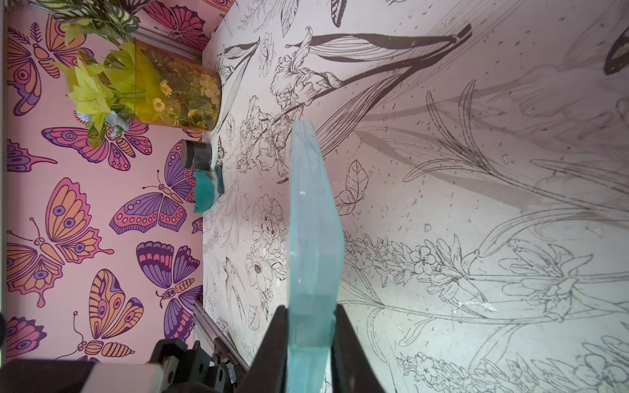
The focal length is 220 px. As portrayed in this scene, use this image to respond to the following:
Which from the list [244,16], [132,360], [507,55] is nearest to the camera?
[507,55]

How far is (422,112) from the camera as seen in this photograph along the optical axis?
18.9 cm

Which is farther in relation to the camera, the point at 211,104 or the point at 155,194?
the point at 155,194

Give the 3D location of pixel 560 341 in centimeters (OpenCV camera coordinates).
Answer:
(14.9, 8.2, 13.1)

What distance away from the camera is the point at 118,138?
0.601 metres

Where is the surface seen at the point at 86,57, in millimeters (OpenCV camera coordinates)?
(-563, -319, 557)

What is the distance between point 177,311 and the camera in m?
0.692

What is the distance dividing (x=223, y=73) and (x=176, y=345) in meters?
0.536

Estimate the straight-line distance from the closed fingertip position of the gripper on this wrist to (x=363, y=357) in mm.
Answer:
32

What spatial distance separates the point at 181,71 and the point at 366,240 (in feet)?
1.703

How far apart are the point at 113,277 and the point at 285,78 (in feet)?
2.188

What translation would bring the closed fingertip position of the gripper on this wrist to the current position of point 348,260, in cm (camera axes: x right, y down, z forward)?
(4.4, 2.1, 15.3)

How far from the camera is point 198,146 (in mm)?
575

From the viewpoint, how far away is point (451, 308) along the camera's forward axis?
17.3 centimetres

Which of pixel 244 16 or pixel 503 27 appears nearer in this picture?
pixel 503 27

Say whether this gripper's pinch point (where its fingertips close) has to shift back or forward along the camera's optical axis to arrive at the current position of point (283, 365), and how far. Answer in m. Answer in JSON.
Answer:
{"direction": "back", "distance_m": 0.023}

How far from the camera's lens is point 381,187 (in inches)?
8.56

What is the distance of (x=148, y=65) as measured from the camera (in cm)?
44.4

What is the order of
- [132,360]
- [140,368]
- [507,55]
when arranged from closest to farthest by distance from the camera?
[140,368] < [507,55] < [132,360]

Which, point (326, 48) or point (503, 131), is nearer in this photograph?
point (503, 131)

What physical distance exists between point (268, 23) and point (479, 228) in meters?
0.414

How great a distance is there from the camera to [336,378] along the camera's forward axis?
0.231 feet

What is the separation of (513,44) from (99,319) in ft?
2.947

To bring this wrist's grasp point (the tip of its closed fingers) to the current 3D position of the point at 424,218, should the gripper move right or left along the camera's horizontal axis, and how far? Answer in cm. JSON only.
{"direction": "right", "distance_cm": 9.8}

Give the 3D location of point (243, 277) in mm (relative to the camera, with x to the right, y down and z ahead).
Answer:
(-134, 162, 451)

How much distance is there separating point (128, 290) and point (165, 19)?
2.270 feet

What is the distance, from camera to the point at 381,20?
0.218m
